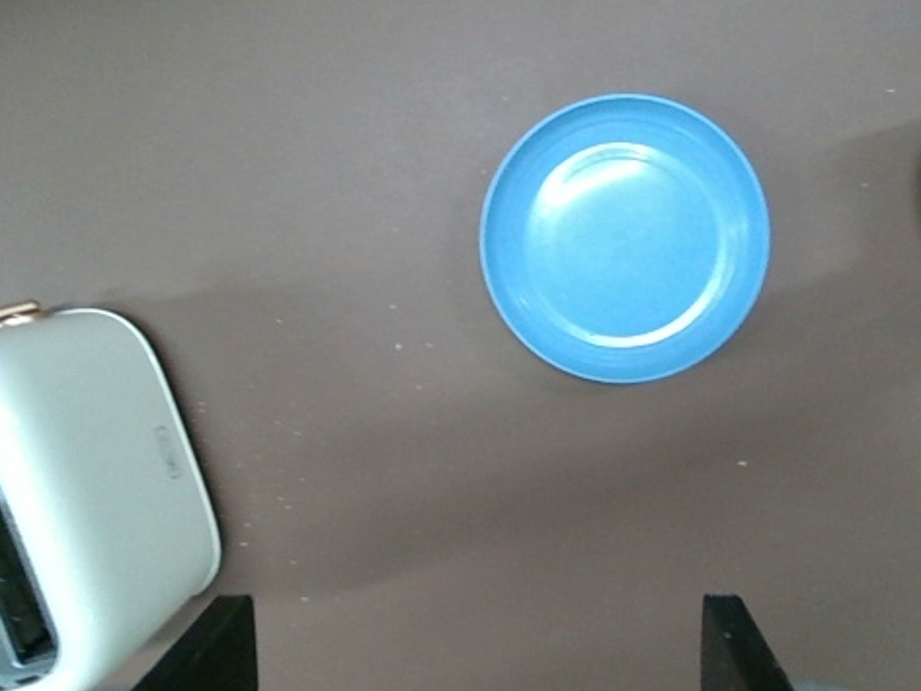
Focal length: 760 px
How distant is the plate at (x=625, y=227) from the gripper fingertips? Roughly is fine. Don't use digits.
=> four hundred millimetres
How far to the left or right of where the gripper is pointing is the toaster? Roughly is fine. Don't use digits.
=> two hundred sixty millimetres to the left
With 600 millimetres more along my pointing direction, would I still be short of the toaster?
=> no
